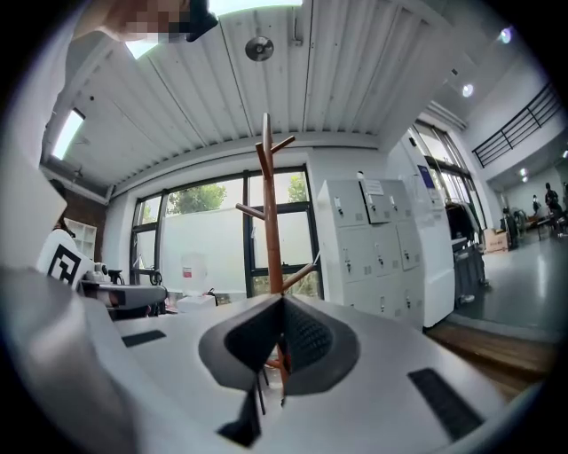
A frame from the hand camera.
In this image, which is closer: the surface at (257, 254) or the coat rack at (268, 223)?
coat rack at (268, 223)
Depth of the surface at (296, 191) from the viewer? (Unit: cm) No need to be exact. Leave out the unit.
199
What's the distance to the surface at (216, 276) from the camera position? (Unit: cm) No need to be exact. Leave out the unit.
172
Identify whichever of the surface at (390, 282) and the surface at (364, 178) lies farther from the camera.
surface at (364, 178)
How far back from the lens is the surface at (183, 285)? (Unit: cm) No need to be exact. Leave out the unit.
112
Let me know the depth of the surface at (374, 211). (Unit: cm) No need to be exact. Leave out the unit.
105
